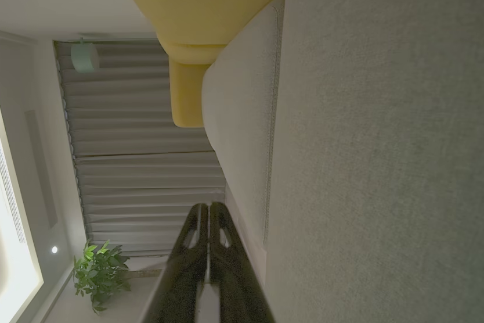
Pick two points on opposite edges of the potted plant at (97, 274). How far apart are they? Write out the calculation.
Actual size: about 68.7 cm
Edges: (76, 292), (122, 255)
Apparent size = sqrt((122 - 76)^2 + (292 - 255)^2) = 59 px
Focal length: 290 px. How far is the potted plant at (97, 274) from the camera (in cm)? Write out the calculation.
Distance = focal length * actual size / apparent size = 290 * 68.7 / 59 = 337.7 cm
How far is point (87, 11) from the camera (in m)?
2.013
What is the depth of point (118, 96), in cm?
353.9
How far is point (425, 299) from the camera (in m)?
0.139
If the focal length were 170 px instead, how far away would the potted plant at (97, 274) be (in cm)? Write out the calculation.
Distance = focal length * actual size / apparent size = 170 * 68.7 / 59 = 197.9 cm
